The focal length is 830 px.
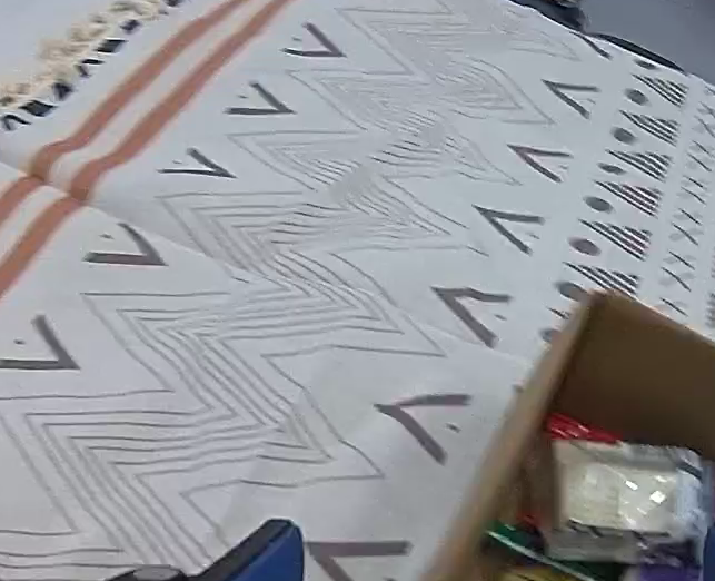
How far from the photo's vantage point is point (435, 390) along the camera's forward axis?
1.325 ft

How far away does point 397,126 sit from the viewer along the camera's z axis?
0.56 m

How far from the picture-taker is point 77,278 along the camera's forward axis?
1.437 feet

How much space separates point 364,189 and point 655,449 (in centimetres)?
25.2

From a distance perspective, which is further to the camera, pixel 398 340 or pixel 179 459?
pixel 398 340

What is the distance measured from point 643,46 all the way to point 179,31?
124.6 centimetres

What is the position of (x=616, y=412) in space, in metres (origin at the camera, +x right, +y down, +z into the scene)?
(0.115, 0.055, 0.356)

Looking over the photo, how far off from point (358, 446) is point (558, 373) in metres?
0.10

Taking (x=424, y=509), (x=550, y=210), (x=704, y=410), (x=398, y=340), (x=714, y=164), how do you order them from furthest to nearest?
1. (x=714, y=164)
2. (x=550, y=210)
3. (x=398, y=340)
4. (x=424, y=509)
5. (x=704, y=410)

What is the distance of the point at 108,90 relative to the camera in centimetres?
55.2

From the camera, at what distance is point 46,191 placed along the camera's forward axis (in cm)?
47.9

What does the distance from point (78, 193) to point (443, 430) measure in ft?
0.86

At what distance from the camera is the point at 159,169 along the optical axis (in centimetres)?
50.4

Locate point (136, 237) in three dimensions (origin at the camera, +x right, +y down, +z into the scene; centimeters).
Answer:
(-12.8, -3.1, 46.4)

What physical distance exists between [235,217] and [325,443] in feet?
0.54

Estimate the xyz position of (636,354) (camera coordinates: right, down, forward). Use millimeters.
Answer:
(117, 27, 333)

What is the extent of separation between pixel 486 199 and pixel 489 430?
0.18m

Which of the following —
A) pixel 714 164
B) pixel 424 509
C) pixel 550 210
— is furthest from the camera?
pixel 714 164

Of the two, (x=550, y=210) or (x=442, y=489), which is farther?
(x=550, y=210)

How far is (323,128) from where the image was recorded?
1.814ft

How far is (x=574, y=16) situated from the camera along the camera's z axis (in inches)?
62.71

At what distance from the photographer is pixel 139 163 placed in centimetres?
50.9

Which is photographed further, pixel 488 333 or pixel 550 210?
pixel 550 210
